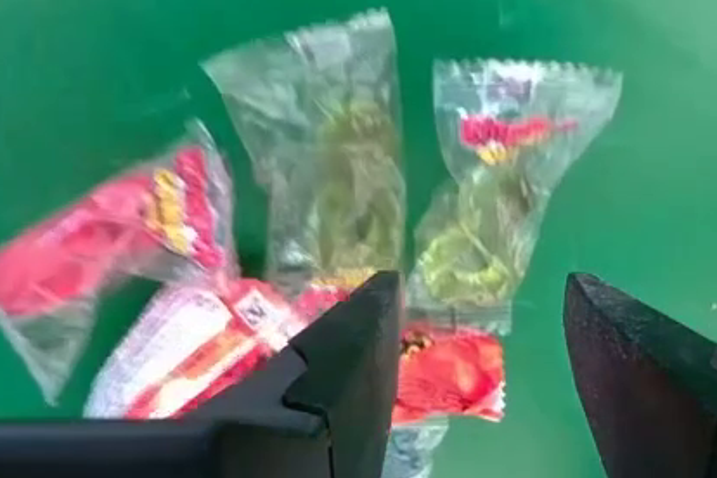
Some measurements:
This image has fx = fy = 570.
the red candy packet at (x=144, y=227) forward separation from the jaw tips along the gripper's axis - 1.6 cm.
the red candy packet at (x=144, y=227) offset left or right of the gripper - Left 7.5 cm.
